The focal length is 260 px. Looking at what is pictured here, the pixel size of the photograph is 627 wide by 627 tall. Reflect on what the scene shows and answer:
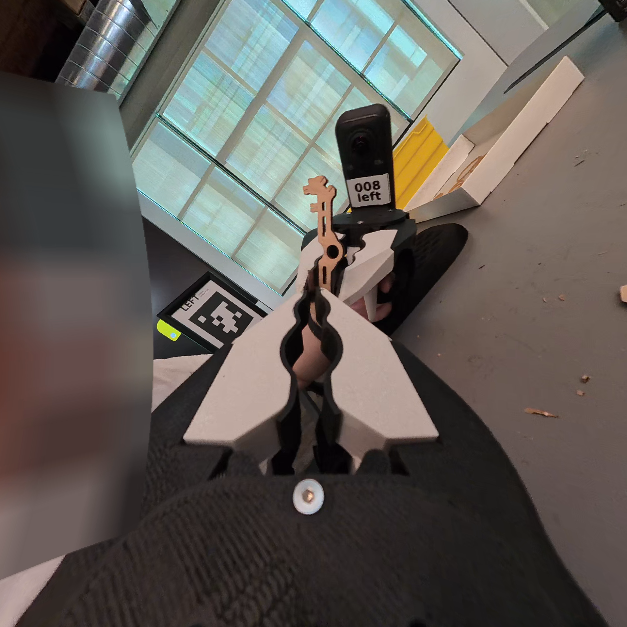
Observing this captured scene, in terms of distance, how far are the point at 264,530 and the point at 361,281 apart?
134 mm

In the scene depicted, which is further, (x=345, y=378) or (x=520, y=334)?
(x=520, y=334)

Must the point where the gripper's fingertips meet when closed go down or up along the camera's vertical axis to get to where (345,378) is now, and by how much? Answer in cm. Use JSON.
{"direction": "down", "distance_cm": 3.3}

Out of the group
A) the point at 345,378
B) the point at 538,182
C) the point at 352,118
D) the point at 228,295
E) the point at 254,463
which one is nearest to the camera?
the point at 254,463

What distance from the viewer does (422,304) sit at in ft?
0.934

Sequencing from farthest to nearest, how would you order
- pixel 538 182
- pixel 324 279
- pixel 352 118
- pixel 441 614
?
pixel 538 182 → pixel 352 118 → pixel 324 279 → pixel 441 614

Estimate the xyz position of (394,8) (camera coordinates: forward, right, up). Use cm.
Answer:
(252.2, 77.5, 292.6)

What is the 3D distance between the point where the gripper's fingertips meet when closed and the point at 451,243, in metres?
0.209

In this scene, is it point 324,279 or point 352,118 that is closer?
point 324,279

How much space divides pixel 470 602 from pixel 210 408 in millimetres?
63

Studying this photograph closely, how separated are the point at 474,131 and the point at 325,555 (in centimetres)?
58.7

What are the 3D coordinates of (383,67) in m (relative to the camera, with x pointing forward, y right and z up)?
(2.611, 0.692, 2.446)

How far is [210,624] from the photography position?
0.037m

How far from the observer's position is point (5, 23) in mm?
1811

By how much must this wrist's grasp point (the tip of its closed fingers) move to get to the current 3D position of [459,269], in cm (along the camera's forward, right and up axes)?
(11.1, 14.8, 3.1)

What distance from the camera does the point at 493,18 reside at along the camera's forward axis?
7.656 ft

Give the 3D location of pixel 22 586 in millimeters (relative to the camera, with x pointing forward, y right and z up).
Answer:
(159, -176, -165)

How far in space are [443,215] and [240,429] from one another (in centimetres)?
42.1

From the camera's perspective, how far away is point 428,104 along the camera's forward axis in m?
2.632

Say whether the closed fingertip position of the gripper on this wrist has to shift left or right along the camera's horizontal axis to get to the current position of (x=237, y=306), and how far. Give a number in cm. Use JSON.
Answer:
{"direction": "left", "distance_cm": 25.5}

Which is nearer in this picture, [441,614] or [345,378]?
[441,614]

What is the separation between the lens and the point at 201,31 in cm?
240.6

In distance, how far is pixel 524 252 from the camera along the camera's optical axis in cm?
20.1

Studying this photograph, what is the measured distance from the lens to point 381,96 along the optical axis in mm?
2659

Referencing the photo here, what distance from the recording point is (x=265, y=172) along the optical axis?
8.979ft

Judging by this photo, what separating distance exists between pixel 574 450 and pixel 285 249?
9.572ft

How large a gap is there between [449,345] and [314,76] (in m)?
3.360
